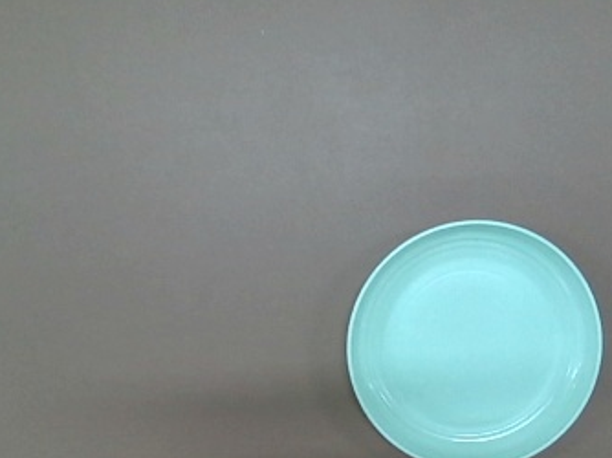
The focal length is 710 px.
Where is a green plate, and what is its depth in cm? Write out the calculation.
Position in the image: (475, 317)
Edge pixels: (347, 345), (601, 345)
Apparent span = 601 − 347 = 254 px
True span ≈ 19.7 cm
Depth = focal length × true span ÷ apparent span = 710 × 19.7 ÷ 254 = 55.1 cm
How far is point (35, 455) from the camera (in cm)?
59.2
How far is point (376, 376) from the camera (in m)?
0.57
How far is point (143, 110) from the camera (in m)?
0.55
